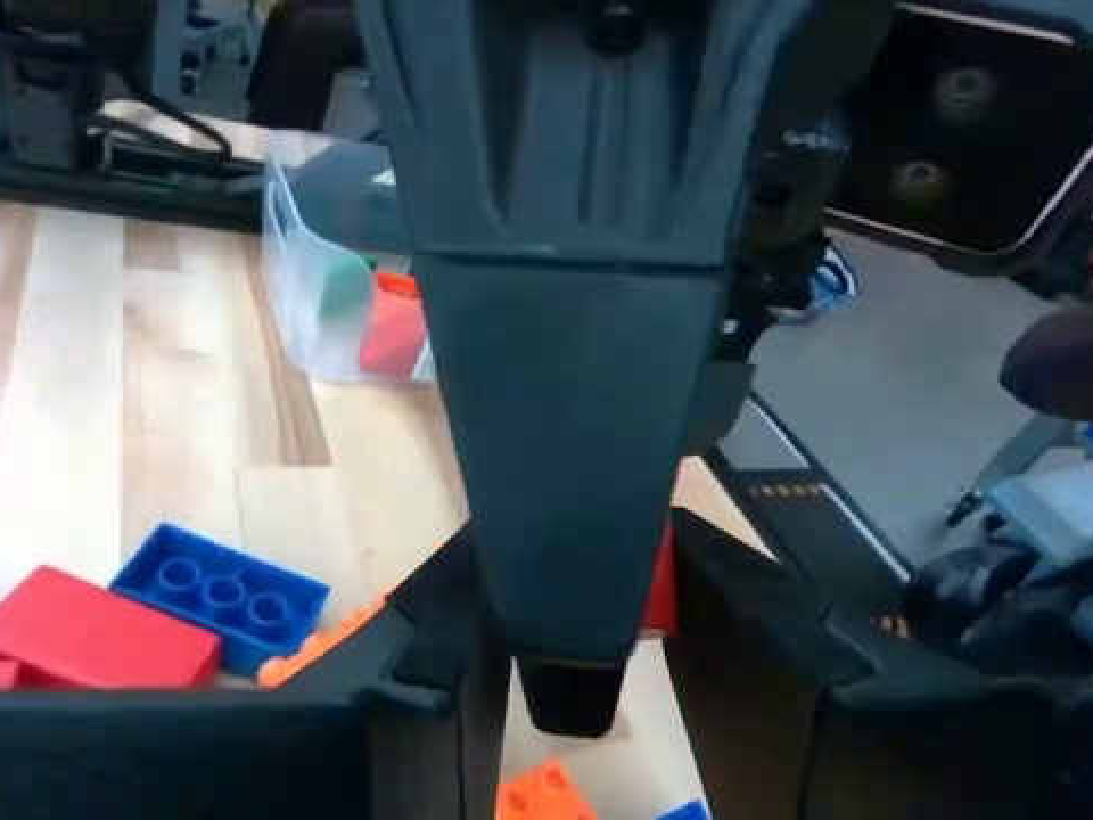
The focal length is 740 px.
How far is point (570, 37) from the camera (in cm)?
6.3
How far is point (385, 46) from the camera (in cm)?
6.3
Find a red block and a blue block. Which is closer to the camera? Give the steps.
Red block: at (87, 641), depth ≈ 21.1 cm
Blue block: at (224, 591), depth ≈ 25.2 cm
Depths: 21.1 < 25.2
Closer to the camera: red block
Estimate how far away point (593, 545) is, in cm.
6.6
